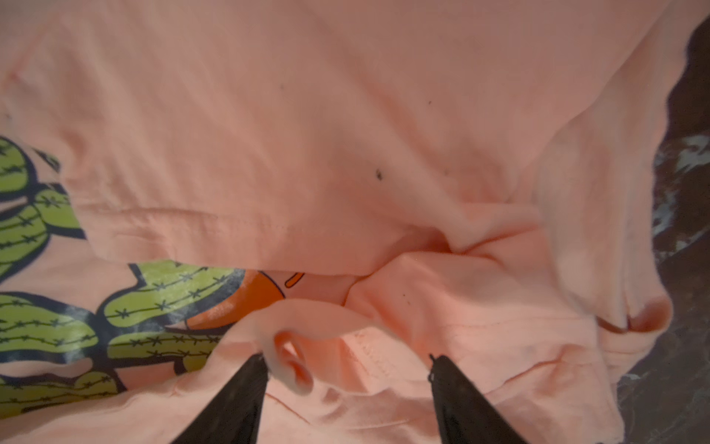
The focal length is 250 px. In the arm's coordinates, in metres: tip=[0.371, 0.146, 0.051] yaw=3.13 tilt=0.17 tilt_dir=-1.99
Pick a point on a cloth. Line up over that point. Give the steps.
Cloth: pixel (412, 151)
Going straight down, the gripper lands at: (338, 300)
Offset right in the picture ≈ 0.034 m
Offset up in the picture ≈ 0.071 m
Picture right, in the arm's axes = (cos(yaw), sin(yaw)) = (cos(3.13), sin(3.13)) = (-1.000, 0.012)
Picture up, in the arm's axes = (-sin(yaw), cos(yaw)) = (-0.012, -1.000)
Move = offset right × picture right + offset up × picture up = 0.034 × (-1.000, 0.012) + 0.071 × (-0.012, -1.000) = (-0.035, -0.071) m
New position = tip + move = (0.371, 0.146) + (-0.035, -0.071) = (0.336, 0.075) m
Length of the move = √((-0.035)² + (-0.071)²) = 0.079 m
Lined up to begin with (within 0.02 m)? 0.079 ≥ 0.02, so no
